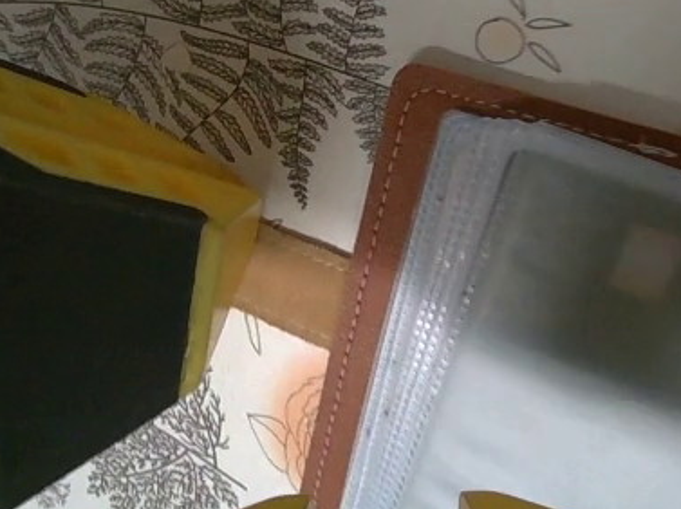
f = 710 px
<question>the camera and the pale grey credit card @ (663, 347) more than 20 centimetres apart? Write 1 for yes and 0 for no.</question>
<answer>0</answer>
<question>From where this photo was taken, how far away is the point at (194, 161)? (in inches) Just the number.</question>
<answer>5.5</answer>
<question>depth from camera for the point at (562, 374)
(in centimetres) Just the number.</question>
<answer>11.9</answer>
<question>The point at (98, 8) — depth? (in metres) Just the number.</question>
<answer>0.155</answer>
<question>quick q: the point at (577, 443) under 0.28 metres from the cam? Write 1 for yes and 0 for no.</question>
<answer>1</answer>
